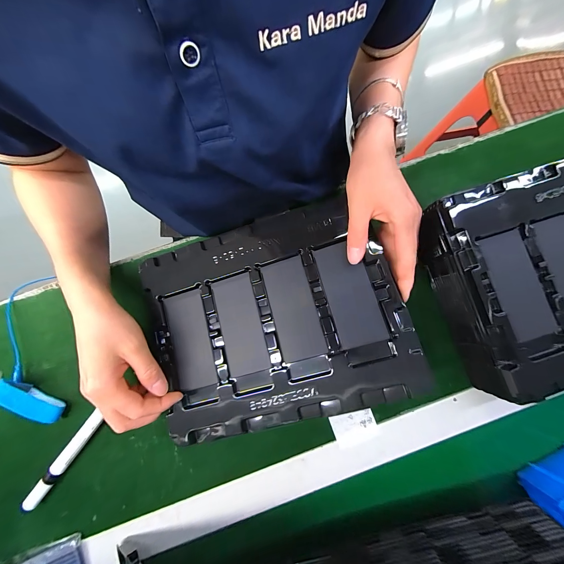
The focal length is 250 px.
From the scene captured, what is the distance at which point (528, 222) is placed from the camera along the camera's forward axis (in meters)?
0.260

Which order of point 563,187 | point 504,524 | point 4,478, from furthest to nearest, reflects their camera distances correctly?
point 4,478 → point 563,187 → point 504,524

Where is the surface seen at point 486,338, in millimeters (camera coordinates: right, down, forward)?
(207, 57, 256)

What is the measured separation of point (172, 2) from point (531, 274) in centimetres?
37.0

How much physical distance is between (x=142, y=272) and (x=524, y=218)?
42.3 cm

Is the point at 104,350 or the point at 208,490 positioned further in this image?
the point at 208,490

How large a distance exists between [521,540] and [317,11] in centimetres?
41.2

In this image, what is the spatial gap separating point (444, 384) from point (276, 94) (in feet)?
1.126

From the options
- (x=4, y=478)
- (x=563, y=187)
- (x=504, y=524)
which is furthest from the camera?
(x=4, y=478)

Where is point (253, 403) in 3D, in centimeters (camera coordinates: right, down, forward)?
(-3.0, 12.5, 26.0)

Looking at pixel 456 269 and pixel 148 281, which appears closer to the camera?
pixel 456 269

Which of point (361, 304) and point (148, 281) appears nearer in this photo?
point (361, 304)

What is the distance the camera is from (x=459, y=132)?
2.658ft

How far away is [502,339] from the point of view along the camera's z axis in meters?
0.251

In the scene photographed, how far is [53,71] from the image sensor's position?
0.491 ft

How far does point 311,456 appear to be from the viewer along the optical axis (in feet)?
0.954

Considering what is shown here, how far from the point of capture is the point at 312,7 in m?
0.152

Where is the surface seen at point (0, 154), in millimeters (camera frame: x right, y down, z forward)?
(-279, -126, 251)

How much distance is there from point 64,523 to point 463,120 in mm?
1251

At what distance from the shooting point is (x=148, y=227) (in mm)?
512

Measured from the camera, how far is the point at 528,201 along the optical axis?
0.262m

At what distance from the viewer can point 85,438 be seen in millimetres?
286

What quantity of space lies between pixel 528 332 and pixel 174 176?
37.3 centimetres
